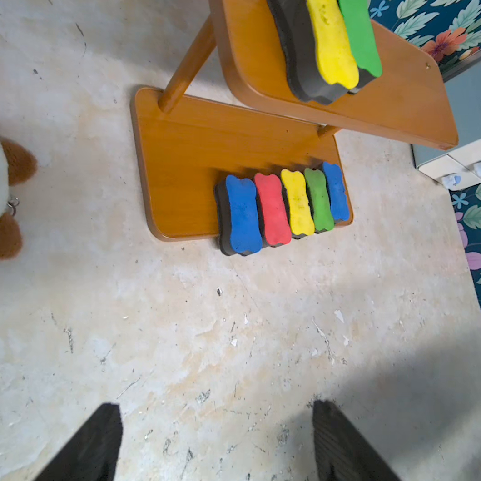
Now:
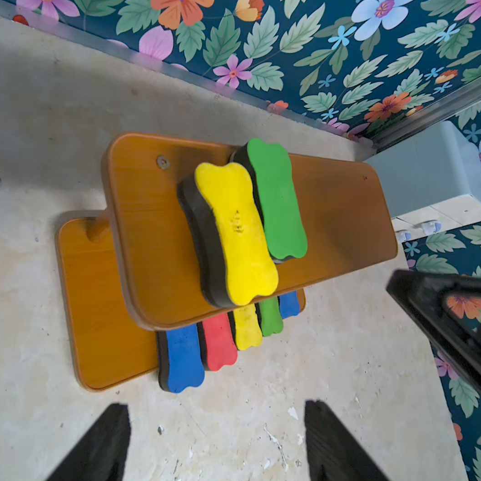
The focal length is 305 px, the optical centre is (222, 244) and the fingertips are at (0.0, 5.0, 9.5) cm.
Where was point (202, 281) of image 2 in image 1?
[288, 72]
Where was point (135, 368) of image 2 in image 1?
[198, 229]
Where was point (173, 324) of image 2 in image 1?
[266, 98]
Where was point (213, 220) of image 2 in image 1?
[304, 2]
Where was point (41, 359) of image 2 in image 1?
[119, 201]
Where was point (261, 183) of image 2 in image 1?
out of view
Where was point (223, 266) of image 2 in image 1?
[313, 43]
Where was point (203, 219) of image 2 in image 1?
[292, 9]
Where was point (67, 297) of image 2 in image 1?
[142, 154]
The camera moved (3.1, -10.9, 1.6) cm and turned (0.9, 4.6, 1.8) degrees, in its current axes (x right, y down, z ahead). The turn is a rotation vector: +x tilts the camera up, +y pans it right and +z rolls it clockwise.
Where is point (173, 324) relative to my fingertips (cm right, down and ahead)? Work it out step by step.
Same point in image 1: (266, 98)
Lens distortion: small
Without the rotation = (266, 98) rotated by (-0.9, -4.6, -1.8) degrees = (237, 104)
Disparity in y = 104 − 324 = -220 px
Pixels from centre = 104 − 244 = -140 px
Depth = (focal length × move down − pixels from centre × move ahead) ÷ disparity = (305 × (-10.9) − (-140) × 1.6) ÷ (-220) = (-3324.5 − (-224)) ÷ (-220) = -3100.5 ÷ (-220) = 14.1 cm
Right of the camera ≈ -2.3 cm
Down from the camera ≈ 3.5 cm
Offset = (right, down, depth) − fingertips = (-2.3, 3.5, 14.1) − (0.0, 5.0, 9.5) = (-2.3, -1.5, 4.6) cm
Is that point where the fingertips would close? no
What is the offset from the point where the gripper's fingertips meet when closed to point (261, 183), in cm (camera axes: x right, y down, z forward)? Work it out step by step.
Same point in image 1: out of view, so can't triangulate
Depth by eye ≈ 18.2 cm
Right of the camera ≈ 2.3 cm
Down from the camera ≈ -3.4 cm
Offset = (right, down, depth) − fingertips = (2.3, -3.4, 18.2) − (0.0, 5.0, 9.5) = (2.3, -8.4, 8.7) cm
Is that point where the fingertips would close? no
